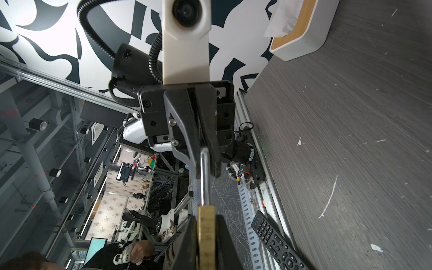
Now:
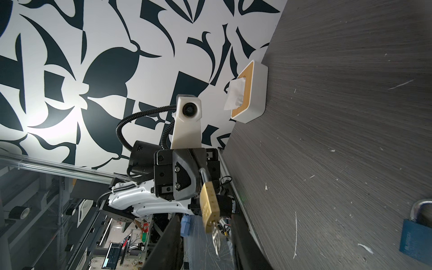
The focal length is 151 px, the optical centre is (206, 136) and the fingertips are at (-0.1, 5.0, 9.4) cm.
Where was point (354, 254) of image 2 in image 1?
[416, 238]
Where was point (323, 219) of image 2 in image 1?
[379, 192]
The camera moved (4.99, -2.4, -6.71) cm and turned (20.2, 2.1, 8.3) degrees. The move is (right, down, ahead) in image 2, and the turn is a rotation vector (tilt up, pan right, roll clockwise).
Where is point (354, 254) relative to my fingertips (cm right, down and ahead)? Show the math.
Match in image 1: (416, 238)
Lens distortion: small
Without the rotation = (416, 238) rotated by (-20.2, -2.1, -8.3) degrees = (485, 286)
Shift in x = 485 − 354 = 131 px
Pixels from centre = 485 − 206 = 279 px
Depth = (focal length × move right − pixels from centre × move ahead) / shift = (151 × 4.99 − 279 × (-6.71)) / 131 = (753.49 − (-1872.09)) / 131 = 2625.58 / 131 = 20.0 cm
Right of the camera ≈ 19.6 cm
Down from the camera ≈ 14.6 cm
From the fingertips = (right, down, depth) − fingertips = (19.6, 14.6, 20.0) − (-0.1, 5.0, 9.4) = (19.7, 9.6, 10.6) cm
Would closing now pinch that exact spot? no
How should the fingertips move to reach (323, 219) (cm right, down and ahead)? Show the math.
Match in image 1: (379, 192)
Lens distortion: small
Without the rotation = (379, 192) rotated by (-20.2, -2.1, -8.3) degrees = (408, 228)
Shift in x = 408 − 323 = 85 px
Pixels from centre = 408 − 206 = 202 px
Depth = (focal length × move right − pixels from centre × move ahead) / shift = (151 × 4.99 − 202 × (-6.71)) / 85 = (753.49 − (-1355.42)) / 85 = 2108.91 / 85 = 24.8 cm
Right of the camera ≈ 19.2 cm
Down from the camera ≈ 12.8 cm
From the fingertips = (right, down, depth) − fingertips = (19.2, 12.8, 24.8) − (-0.1, 5.0, 9.4) = (19.3, 7.8, 15.4) cm
Would closing now pinch that exact spot? no
